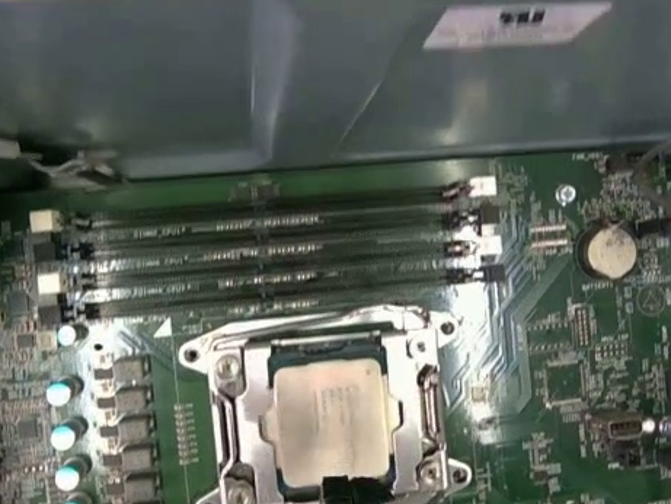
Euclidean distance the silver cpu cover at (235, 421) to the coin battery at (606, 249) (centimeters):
15
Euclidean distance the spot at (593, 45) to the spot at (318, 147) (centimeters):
9
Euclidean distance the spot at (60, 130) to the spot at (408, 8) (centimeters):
10
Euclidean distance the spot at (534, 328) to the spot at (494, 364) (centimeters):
2
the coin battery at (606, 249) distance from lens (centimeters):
22
